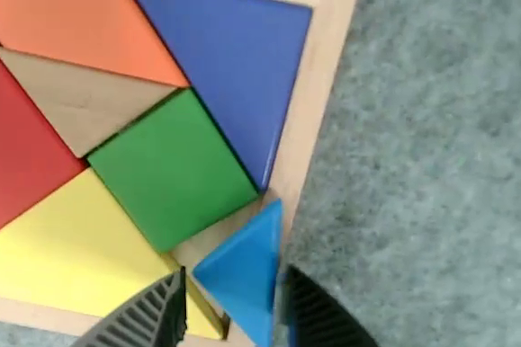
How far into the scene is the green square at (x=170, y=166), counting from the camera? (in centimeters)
11.4
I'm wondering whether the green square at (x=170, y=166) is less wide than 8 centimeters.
Yes
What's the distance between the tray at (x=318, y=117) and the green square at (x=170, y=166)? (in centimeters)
4.3
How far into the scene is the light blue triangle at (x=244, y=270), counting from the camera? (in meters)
0.117
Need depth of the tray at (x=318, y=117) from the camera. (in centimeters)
10.9
